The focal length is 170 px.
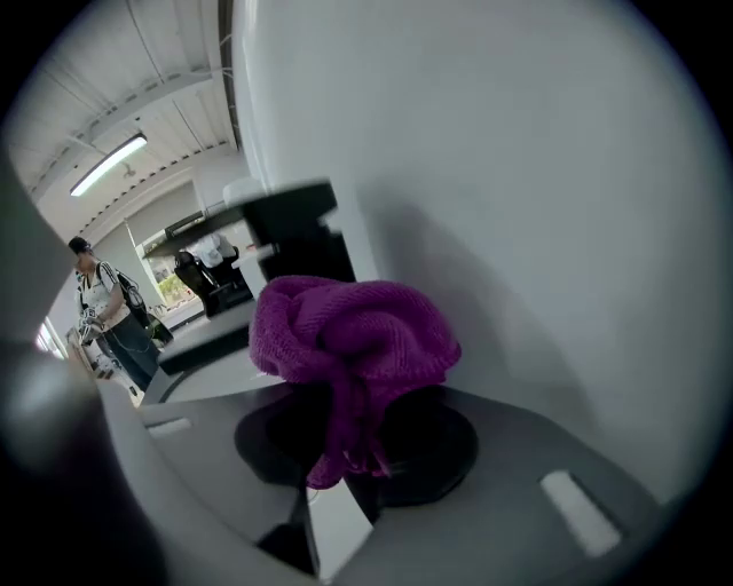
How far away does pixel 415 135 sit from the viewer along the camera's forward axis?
2.87 inches

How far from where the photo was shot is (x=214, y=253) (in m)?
1.612

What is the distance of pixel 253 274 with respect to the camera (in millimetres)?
1067

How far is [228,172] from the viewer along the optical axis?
2.498 meters

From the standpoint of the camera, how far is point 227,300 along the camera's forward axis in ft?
5.745

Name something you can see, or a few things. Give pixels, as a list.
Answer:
- cloth (351, 325)
- person (105, 316)

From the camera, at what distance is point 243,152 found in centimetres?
251.4

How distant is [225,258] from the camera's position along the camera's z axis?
178.9 centimetres
